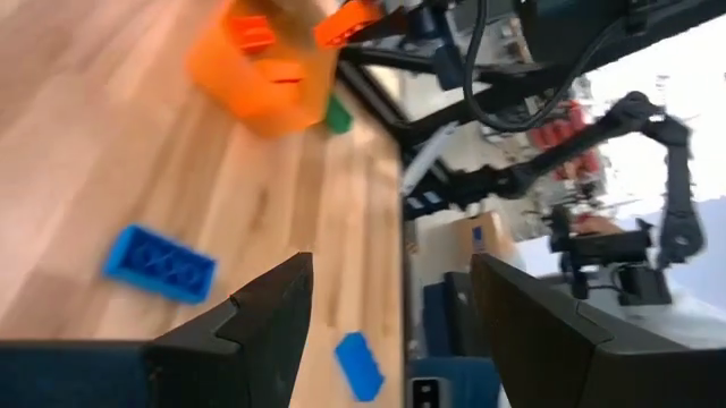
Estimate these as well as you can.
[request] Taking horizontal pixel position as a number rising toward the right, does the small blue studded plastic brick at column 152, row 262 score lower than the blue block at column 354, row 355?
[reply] yes
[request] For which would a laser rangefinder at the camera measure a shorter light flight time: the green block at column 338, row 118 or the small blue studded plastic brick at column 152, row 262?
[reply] the small blue studded plastic brick
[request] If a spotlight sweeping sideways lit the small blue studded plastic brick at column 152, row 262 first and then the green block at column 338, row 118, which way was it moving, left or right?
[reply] right
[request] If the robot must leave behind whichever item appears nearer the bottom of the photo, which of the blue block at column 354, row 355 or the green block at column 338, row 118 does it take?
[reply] the green block
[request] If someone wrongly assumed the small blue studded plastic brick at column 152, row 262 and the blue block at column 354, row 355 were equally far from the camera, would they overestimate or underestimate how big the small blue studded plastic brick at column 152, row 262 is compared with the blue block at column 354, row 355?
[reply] overestimate
